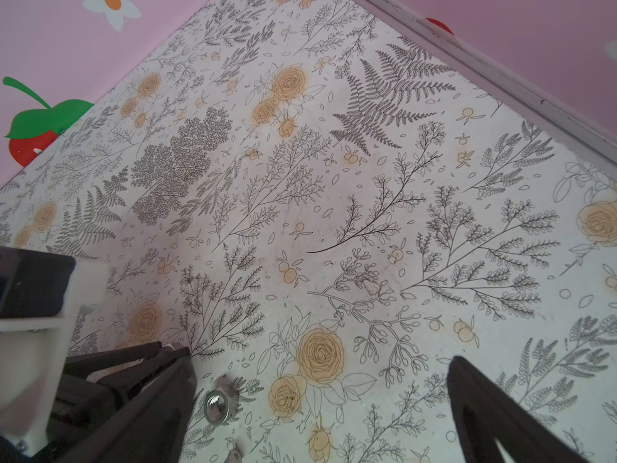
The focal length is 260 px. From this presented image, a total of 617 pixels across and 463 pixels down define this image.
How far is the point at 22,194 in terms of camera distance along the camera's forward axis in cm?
40.0

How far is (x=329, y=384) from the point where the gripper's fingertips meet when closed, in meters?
0.12

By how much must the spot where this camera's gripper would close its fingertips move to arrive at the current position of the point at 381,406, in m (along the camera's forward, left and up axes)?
(0.090, -0.048, -0.068)

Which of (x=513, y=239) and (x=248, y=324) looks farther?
(x=248, y=324)

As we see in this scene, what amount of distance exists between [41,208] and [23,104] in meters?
0.15

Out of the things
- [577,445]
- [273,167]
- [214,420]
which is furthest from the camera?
[273,167]

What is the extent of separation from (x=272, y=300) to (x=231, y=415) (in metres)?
0.09

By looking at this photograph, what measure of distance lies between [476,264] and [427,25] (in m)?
0.28

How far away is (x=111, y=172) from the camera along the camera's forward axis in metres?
0.35

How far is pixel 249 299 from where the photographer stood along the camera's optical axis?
0.792ft

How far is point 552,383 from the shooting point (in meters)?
0.16

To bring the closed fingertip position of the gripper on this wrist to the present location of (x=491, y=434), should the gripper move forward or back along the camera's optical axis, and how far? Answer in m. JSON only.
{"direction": "back", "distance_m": 0.024}

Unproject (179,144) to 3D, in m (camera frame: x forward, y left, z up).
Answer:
(0.326, 0.158, 0.100)

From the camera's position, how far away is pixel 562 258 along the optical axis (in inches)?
6.81

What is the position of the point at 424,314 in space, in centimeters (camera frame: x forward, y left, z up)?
(19.2, -8.8, -5.8)

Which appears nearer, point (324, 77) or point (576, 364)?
point (576, 364)

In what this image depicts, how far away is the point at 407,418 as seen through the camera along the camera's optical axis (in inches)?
7.05

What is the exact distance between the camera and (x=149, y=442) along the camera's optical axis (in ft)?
0.26

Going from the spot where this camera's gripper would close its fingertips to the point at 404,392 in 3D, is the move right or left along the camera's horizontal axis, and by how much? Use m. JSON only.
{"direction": "right", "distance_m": 0.064}

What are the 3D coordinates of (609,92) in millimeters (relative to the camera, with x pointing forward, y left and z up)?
(199, -250, 107)

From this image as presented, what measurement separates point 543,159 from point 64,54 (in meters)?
0.59

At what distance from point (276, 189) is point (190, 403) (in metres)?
0.19

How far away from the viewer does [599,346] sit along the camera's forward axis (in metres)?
0.15

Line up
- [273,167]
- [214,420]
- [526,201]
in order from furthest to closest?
[273,167] → [214,420] → [526,201]

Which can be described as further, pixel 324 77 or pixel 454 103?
pixel 324 77

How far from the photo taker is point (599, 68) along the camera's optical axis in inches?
7.67

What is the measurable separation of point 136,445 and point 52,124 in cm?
55.1
